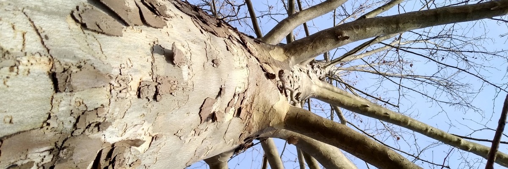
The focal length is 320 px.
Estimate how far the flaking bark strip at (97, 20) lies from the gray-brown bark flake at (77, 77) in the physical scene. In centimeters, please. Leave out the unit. 7.7
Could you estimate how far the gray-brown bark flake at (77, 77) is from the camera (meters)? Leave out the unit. 0.350
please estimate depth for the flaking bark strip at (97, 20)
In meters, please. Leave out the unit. 0.384
